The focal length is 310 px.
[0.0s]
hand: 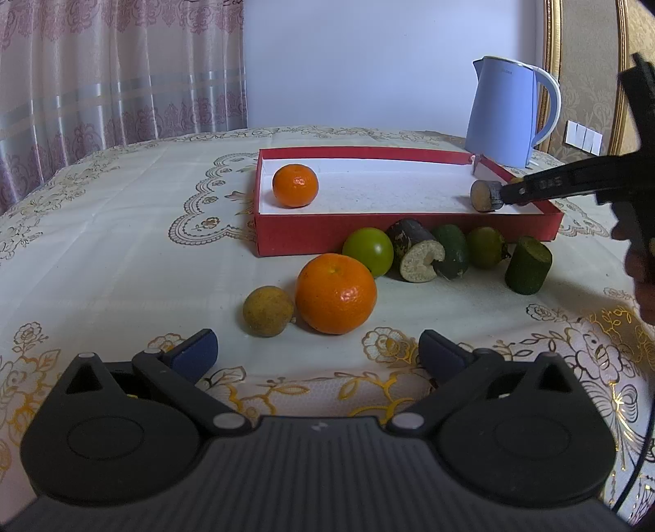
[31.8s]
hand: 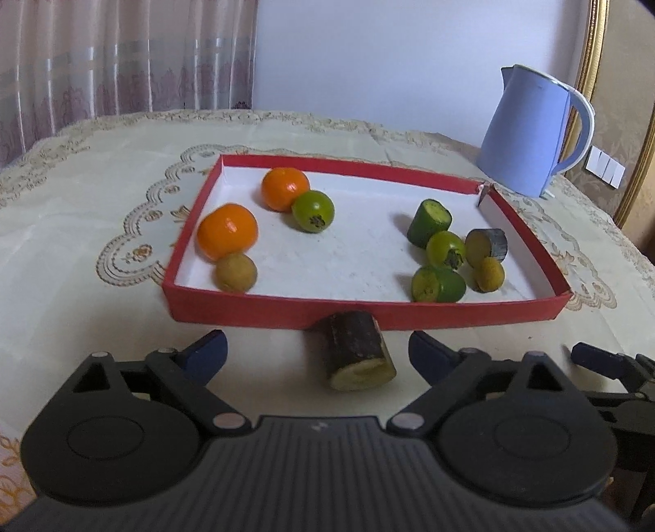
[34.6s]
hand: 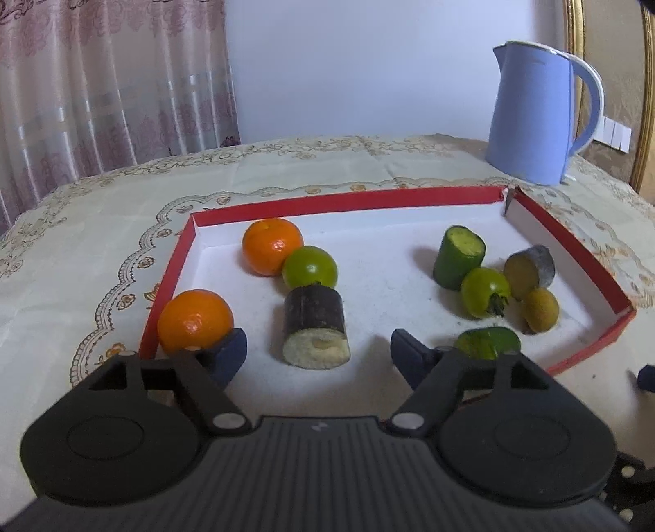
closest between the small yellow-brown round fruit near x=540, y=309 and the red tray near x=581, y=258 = the small yellow-brown round fruit
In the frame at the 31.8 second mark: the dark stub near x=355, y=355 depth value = 14.1 cm
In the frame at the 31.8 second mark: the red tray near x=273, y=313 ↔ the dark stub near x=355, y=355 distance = 5.1 cm
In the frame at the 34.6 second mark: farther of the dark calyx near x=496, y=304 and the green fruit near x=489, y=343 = the dark calyx
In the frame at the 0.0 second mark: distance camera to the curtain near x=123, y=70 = 66.7 cm
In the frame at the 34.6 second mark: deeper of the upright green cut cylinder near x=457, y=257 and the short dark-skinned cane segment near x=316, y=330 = the upright green cut cylinder
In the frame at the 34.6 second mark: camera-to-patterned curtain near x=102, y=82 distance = 58.5 cm
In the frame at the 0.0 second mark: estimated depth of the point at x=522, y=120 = 47.2 cm
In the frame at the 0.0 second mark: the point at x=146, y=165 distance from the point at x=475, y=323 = 50.1 cm
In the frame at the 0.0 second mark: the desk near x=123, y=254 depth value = 22.0 cm
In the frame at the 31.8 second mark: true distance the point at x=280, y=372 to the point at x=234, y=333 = 3.7 cm
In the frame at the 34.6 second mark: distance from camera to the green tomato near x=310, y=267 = 18.2 cm
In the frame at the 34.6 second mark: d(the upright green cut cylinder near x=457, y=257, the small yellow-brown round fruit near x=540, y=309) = 6.8 cm
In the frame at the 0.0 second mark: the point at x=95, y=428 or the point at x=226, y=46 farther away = the point at x=226, y=46
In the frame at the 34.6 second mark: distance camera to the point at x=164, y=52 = 76.2 cm
